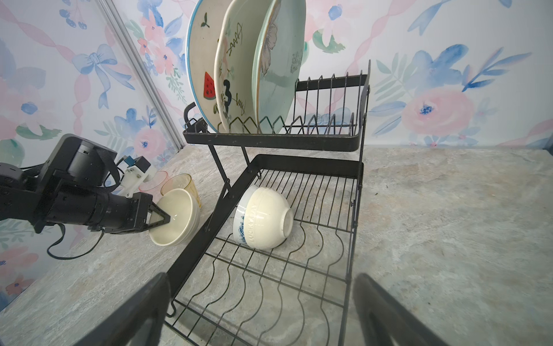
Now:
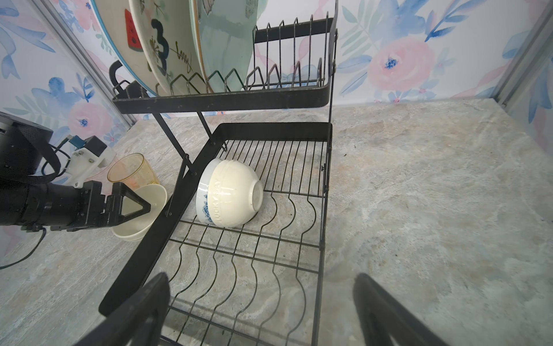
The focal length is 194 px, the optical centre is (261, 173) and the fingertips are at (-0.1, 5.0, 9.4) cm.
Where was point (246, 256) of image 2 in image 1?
[273, 279]
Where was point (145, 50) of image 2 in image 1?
[218, 101]
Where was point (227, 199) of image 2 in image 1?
[260, 222]
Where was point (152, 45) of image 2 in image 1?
[222, 97]
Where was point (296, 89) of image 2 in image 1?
[331, 136]
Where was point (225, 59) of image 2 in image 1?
[270, 102]
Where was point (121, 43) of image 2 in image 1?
[199, 93]
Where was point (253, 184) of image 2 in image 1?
[285, 211]
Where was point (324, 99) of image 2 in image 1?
[355, 145]
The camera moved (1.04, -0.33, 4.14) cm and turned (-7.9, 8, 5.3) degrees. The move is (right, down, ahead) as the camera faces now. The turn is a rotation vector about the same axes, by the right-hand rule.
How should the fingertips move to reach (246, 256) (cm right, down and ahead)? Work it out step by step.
Match in image 1: (273, 279)
Lens distortion: small, but non-square pixels can throw off triangulation
Depth by eye: about 32.3 cm
Right of the camera: about -2.6 cm
Down from the camera: about 13.0 cm
Offset = (right, down, depth) - fingertips = (-2.6, 13.0, 32.3) - (-0.1, 5.0, 9.4) = (-2.5, 8.0, 22.9) cm
If I closed now, would that point be between the fingertips? no
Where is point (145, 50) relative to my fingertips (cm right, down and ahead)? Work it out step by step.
Match in image 1: (218, 101)
Lens distortion: small
With the camera's turn undone = (218, 101) rotated by (7.9, -8, -5.3) degrees = (176, 71)
Disparity in x = 176 - 145 = 31 px
Pixels from centre = 176 - 261 = -85 px
Depth = (focal length * move right - pixels from centre * move ahead) / disparity = (194 * 1.04 - (-85) * 4.14) / 31 = (201.76 - (-351.9)) / 31 = 553.66 / 31 = 17.9 cm
Right of the camera: about -10.7 cm
Down from the camera: about -10.7 cm
Offset = (right, down, depth) - fingertips = (-10.7, -10.7, 17.9) - (-0.1, 5.0, 9.4) = (-10.6, -15.7, 8.5) cm
If I closed now, would that point be between the fingertips? no
